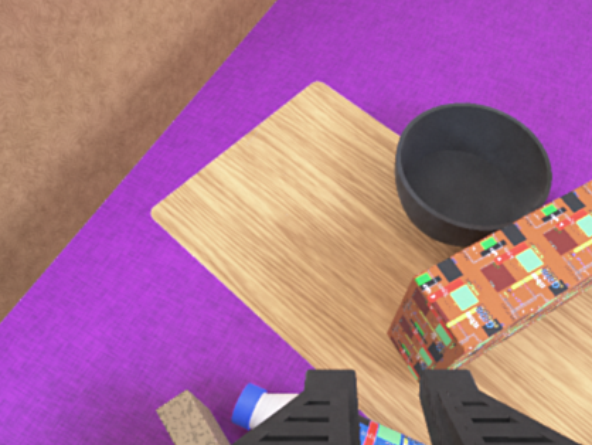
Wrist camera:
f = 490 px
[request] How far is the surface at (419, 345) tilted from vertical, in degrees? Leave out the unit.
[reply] 0
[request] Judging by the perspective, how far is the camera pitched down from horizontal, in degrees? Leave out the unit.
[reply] 60
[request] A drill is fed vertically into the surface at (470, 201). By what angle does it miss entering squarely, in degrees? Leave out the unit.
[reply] 0
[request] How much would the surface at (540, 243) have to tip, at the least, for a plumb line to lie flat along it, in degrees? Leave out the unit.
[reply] 90
